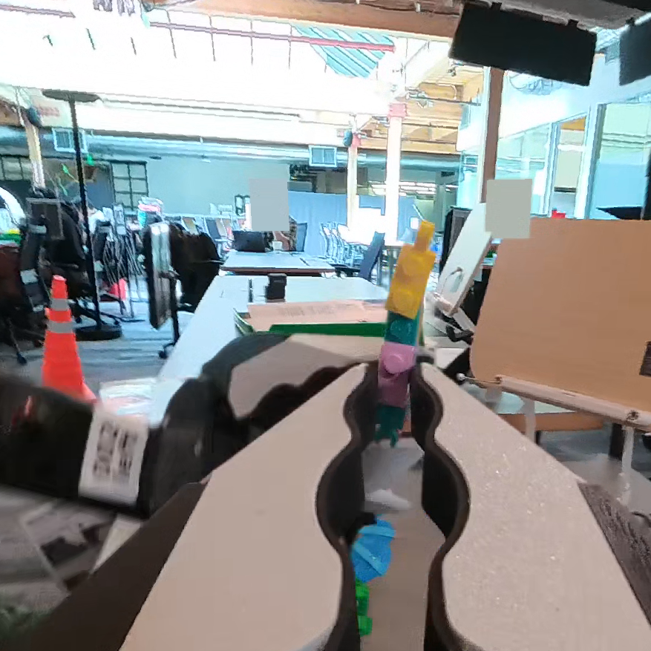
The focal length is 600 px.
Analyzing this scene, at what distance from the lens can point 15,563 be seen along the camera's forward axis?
194.5 cm

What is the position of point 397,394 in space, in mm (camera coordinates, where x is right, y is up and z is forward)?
(19, -19, 146)

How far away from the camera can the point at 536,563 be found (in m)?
0.074

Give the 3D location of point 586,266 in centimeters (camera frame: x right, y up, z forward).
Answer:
(33.1, 6.5, 73.5)

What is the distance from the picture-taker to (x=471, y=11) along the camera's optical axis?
3.027 feet

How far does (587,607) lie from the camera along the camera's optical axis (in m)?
0.066

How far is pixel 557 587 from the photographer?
0.229 ft

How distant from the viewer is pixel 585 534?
3.07 inches

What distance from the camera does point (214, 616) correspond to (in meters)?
0.071

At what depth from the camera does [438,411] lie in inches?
4.41

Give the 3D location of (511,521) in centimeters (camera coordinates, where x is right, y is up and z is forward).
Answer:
(2.8, -3.0, 8.2)

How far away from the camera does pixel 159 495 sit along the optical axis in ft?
0.849
